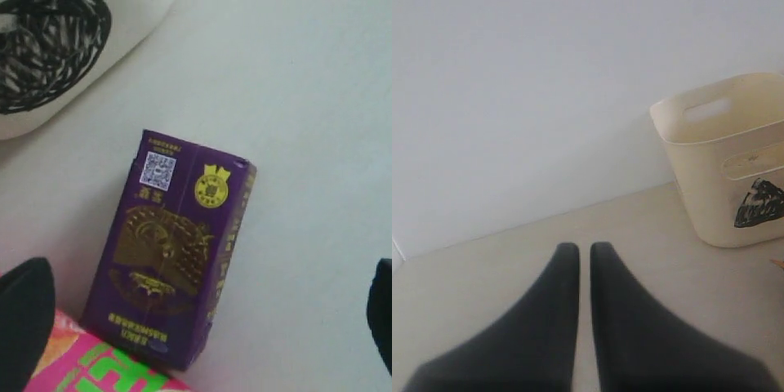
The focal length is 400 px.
### Which is more close to camera, the spot at pixel <190, 122> or the spot at pixel <377, 211>?
The spot at pixel <377, 211>.

### how far away is the dark purple carton at <171, 248> from the camera in this shot
Answer in inches. A rough figure will do. Write numbers in words.
Six inches.

### depth from camera for the spot at pixel <261, 337>
Answer in inches. A rough figure will do. Write numbers in words.
Seven inches.

### Find the distance between the spot at pixel <150, 238> and the camera. Answer in inches. A rough figure will do. Write numbers in words.
Six inches.

### Measure the straight-line distance from the spot at pixel <357, 112> to the spot at pixel <261, 337>. Answer in inches. A rough figure will do. Write numbers in words.
Four inches.

### Guess how far the spot at pixel <357, 112> is from the lens. Answer in inches. A rough figure will do. Write numbers in words.
Seven inches.

### what depth is the spot at pixel <212, 310> at
Answer in inches. A rough figure will do. Write numbers in words.
Seven inches.

